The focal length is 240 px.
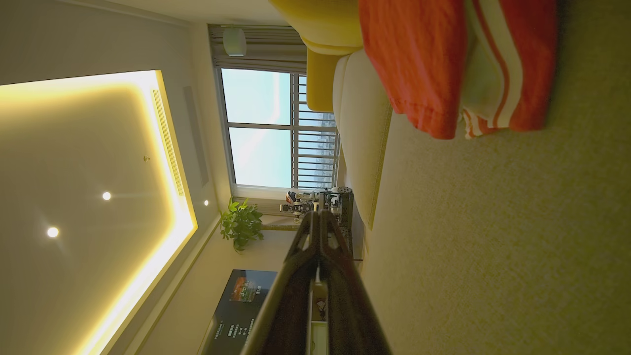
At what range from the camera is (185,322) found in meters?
2.681

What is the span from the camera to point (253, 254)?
367.6 centimetres

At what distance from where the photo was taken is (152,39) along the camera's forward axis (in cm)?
265.6

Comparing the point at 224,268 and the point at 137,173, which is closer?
the point at 137,173

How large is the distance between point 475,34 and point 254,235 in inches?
157.31

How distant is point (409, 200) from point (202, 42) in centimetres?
418.7

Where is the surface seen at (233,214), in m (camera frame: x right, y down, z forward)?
(-1.304, 0.271, 3.842)

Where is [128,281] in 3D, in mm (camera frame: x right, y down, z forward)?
(-1992, 904, 2530)

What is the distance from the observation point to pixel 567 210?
0.113 metres

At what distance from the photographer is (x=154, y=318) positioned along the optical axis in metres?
2.634

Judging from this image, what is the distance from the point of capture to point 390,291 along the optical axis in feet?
1.137

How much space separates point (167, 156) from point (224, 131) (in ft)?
3.924

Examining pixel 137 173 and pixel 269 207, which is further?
pixel 269 207

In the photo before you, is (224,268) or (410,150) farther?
(224,268)

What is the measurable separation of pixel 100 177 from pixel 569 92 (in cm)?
291.1

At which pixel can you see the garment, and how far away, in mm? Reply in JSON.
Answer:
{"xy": [453, 64], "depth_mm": 142}

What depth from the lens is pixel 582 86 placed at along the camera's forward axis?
0.346ft

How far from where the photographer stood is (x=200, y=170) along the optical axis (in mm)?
3936
